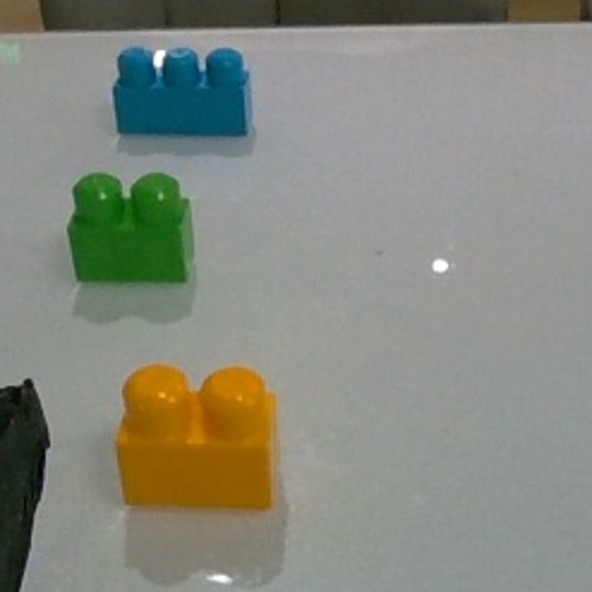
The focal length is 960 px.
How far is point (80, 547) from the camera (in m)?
0.391
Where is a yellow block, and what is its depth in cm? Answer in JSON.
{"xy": [195, 437], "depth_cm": 38.5}
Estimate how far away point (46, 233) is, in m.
0.590
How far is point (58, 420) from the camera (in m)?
0.453
